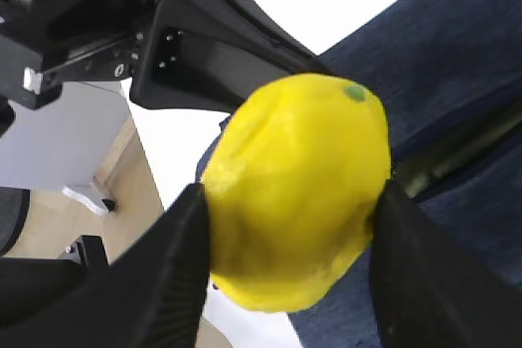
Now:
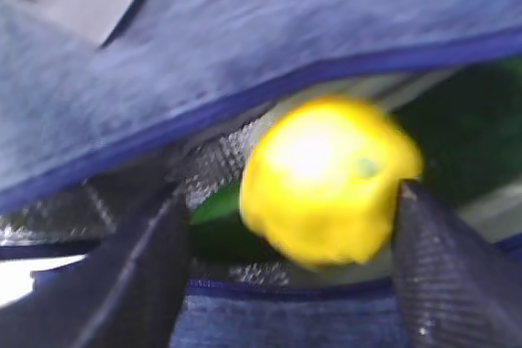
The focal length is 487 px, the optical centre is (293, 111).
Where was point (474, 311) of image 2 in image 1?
on the gripper
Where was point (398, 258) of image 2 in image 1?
on the gripper
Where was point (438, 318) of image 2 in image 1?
on the gripper
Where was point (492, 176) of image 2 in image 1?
out of view
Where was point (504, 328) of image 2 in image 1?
on the gripper
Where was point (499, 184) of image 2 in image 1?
out of view
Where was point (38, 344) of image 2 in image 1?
on the gripper
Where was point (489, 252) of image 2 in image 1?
on the gripper
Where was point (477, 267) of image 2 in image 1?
on the gripper
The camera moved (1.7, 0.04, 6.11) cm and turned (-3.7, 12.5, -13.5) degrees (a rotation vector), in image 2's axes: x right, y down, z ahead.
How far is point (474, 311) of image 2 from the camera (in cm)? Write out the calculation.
In image 1: it moves with the camera, so can't triangulate
Depth: about 7.3 cm
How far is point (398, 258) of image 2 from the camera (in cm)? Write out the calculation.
In image 1: it moves with the camera, so can't triangulate
Depth: about 11.6 cm
